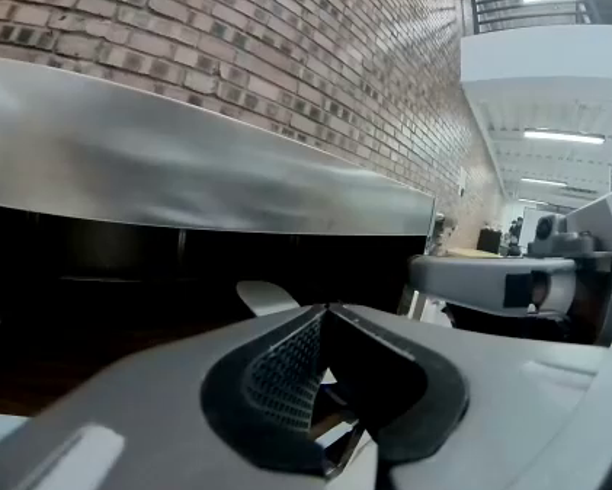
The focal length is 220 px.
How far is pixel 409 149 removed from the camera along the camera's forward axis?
1.232 metres

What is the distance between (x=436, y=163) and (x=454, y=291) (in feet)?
6.301

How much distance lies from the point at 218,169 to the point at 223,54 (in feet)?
2.100

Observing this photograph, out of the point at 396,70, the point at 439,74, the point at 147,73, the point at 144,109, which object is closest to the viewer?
the point at 144,109

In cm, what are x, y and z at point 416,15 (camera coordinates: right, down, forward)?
(78.7, -161.7, 92.9)

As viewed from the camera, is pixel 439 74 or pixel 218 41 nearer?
pixel 218 41

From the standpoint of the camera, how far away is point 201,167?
0.415ft

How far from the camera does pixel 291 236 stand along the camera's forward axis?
29.33 inches

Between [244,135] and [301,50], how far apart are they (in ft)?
2.589

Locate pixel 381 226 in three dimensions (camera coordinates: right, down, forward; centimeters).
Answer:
(10.1, -2.4, 28.2)

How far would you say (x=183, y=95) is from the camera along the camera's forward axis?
0.471m

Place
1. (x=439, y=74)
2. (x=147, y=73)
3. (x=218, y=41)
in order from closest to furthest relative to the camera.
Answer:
(x=147, y=73)
(x=218, y=41)
(x=439, y=74)

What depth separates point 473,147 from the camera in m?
2.333

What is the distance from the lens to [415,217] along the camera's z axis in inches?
13.75

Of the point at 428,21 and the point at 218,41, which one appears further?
the point at 428,21

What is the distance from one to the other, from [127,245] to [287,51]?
773 millimetres

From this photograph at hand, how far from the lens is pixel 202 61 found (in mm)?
459

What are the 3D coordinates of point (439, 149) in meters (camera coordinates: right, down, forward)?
(1.158, -0.797, 1.573)

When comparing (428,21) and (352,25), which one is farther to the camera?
(428,21)

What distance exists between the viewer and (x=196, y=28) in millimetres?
405

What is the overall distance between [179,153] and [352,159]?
930 mm

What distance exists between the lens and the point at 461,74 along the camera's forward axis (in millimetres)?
1646
